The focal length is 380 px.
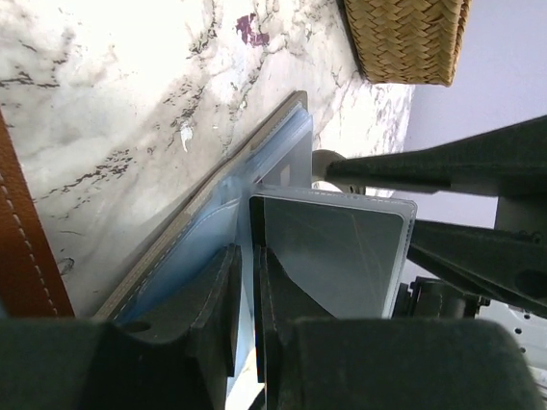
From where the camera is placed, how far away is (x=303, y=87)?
19.4 cm

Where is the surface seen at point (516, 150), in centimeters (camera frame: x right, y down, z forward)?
(7.4, -1.7, 11.6)

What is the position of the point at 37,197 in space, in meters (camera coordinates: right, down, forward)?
(-0.049, -0.001, 0.076)

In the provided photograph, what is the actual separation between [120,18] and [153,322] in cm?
6.8

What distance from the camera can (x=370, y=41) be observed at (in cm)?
23.5

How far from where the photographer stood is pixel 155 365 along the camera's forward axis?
1.80 inches

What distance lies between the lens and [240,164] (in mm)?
144

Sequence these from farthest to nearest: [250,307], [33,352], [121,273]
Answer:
[250,307] → [121,273] → [33,352]

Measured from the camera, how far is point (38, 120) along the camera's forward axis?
0.237ft

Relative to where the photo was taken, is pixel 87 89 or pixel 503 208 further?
pixel 503 208

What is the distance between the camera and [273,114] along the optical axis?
0.169 metres

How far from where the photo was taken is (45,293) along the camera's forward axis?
0.245 ft

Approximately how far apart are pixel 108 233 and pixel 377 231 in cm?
8.9

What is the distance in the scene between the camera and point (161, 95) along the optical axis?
10.2 centimetres

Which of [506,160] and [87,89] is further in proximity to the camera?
[506,160]

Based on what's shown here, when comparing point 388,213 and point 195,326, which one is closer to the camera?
point 195,326

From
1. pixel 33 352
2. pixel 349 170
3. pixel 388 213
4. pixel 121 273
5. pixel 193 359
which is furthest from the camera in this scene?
pixel 349 170

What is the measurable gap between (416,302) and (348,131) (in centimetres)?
25.4

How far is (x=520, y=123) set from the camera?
117 millimetres

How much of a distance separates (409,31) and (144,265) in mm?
196

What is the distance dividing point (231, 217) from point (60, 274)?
66 millimetres

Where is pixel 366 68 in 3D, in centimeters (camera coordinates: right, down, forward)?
(6.7, -9.8, 27.3)

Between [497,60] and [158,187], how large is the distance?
0.668 m
